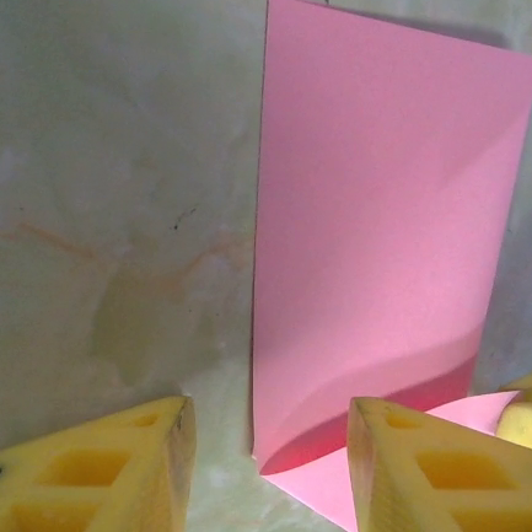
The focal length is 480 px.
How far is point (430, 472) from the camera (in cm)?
7.0
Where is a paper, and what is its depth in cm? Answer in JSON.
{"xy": [395, 123], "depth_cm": 12.0}
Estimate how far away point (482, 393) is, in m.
0.197
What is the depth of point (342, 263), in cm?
11.8
